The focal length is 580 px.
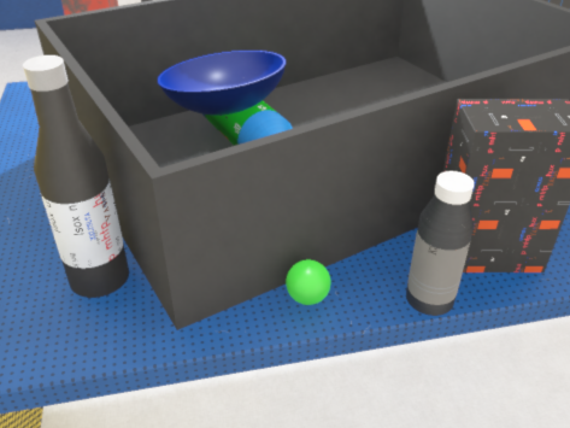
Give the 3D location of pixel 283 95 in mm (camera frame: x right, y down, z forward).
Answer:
(-2, -187, 912)

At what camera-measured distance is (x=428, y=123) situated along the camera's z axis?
0.57m

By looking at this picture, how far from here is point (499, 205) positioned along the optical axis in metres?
0.54

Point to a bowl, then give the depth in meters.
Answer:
[223,76], 0.774 meters

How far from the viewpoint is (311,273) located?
538 mm

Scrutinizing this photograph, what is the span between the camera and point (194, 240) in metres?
0.49

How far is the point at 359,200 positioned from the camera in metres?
0.57

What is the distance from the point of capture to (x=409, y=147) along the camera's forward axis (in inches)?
22.50

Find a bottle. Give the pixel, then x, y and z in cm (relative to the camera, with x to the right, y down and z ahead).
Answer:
(75, 186), at (-17.8, -2.4, 48.9)

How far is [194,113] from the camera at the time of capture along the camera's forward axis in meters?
0.86

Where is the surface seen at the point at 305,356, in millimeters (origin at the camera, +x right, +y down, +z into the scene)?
(19, 132, 538)

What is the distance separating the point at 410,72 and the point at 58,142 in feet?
2.21

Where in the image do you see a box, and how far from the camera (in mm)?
[517,176], 524 mm

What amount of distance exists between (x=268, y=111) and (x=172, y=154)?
146 mm

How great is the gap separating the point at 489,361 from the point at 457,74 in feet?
2.95

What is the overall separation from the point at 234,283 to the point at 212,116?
31.2 centimetres

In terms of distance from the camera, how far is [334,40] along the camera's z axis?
94.5cm

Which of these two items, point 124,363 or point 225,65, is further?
point 225,65
